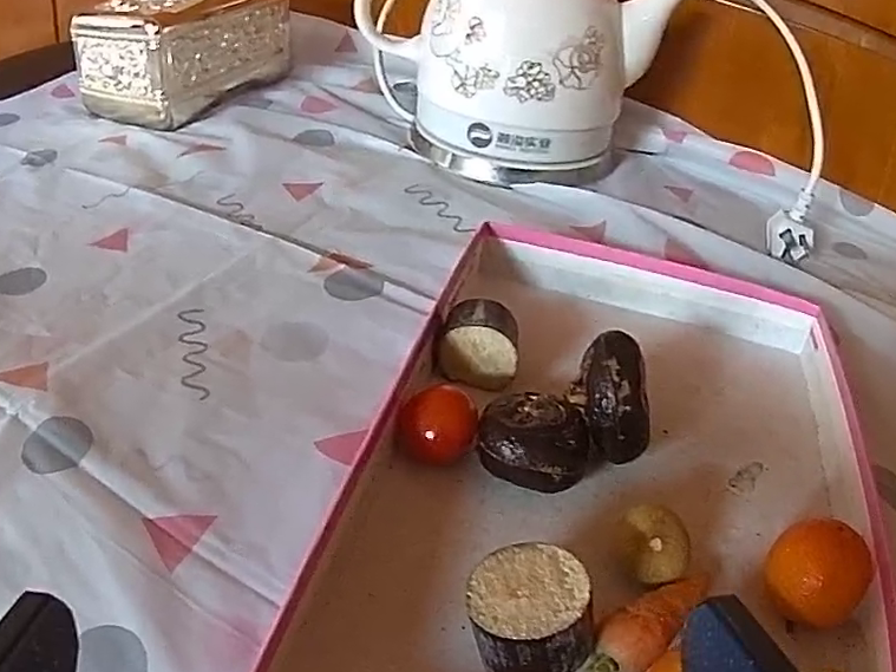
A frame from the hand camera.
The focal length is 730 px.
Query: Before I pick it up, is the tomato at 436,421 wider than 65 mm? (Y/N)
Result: N.
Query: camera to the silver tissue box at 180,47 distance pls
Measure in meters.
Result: I'd estimate 0.507 m.
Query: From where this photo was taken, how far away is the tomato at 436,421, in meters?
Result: Around 0.255 m.
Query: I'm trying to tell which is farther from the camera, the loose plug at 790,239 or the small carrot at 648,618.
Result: The loose plug is farther.
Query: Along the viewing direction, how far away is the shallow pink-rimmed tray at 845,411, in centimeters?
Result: It's about 26.5 cm away.
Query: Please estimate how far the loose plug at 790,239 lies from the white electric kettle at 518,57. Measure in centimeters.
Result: My estimate is 21.4 cm.
